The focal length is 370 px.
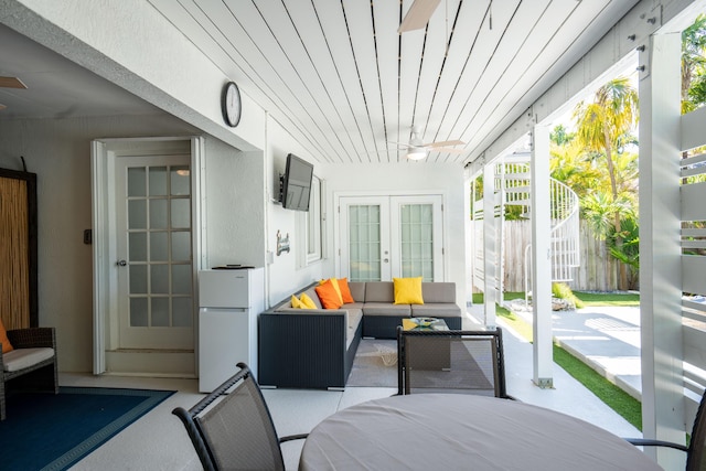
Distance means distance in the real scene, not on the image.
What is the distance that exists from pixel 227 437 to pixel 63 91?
138 inches

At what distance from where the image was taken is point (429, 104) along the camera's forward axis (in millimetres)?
3588

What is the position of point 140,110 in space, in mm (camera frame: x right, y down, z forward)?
(-2162, -1269, 3725)

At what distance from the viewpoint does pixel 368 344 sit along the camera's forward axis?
488cm

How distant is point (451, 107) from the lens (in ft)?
12.1

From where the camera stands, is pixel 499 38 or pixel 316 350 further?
pixel 316 350

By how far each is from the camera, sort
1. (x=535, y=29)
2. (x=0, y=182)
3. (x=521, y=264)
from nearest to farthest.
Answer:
(x=535, y=29), (x=0, y=182), (x=521, y=264)

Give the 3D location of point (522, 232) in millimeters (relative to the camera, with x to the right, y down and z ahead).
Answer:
(4198, -82, 9070)

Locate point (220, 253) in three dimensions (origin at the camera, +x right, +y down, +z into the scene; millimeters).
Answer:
(-1354, 180, 3727)

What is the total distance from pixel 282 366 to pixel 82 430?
155 centimetres

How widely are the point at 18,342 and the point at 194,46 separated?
305 centimetres

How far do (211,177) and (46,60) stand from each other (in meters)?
1.51

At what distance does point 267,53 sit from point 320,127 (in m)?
1.86

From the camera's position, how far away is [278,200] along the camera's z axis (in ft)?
13.7

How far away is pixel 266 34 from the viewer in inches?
89.2

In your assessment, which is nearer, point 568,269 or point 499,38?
point 499,38

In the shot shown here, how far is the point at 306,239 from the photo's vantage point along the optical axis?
5.45 meters

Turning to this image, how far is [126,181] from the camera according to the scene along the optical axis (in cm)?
394

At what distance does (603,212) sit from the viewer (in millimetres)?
8672

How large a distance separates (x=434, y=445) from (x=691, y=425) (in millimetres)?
1520

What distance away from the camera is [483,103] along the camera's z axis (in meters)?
3.55

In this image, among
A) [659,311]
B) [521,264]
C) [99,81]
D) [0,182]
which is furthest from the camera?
[521,264]

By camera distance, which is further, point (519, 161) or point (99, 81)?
point (519, 161)
